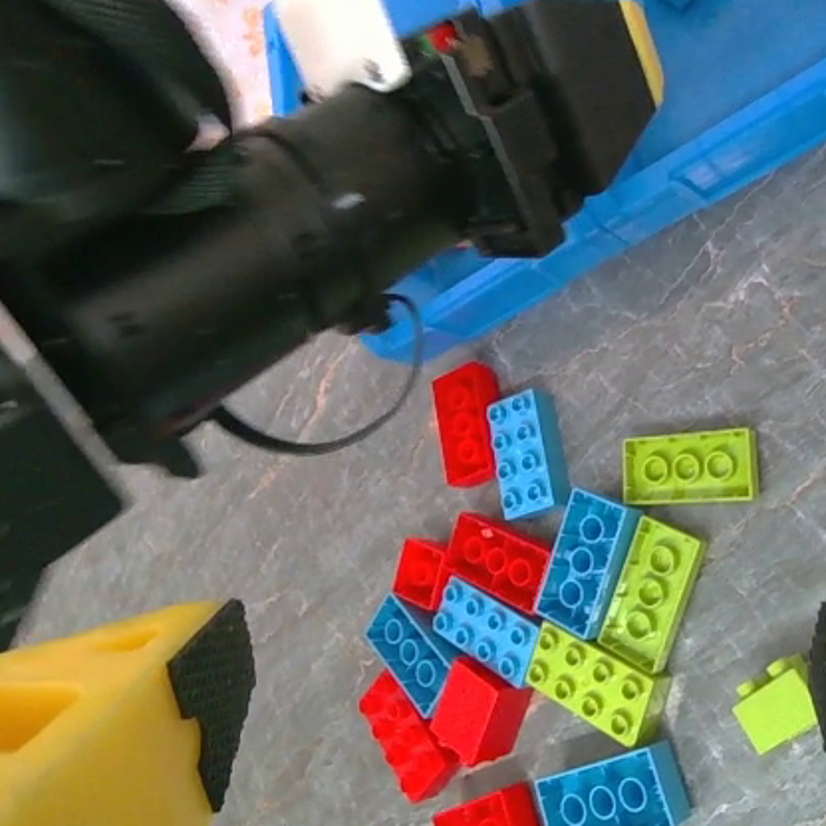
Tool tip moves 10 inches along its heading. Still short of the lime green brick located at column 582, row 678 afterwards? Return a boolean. False
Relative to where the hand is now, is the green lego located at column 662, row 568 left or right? Right.
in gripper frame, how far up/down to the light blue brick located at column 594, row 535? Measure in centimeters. Down by 17.6 centimeters.
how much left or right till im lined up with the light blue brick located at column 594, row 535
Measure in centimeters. Right by 3.3 centimeters.
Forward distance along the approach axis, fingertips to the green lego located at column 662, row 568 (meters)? 0.210 meters.
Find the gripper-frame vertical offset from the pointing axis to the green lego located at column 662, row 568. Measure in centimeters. Down by 17.9 centimeters.
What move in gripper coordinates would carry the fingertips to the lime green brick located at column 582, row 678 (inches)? Right by 1.0 inches, down by 8.8 inches, forward by 7.3 inches.
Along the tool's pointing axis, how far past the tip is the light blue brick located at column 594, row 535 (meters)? 0.231 meters.
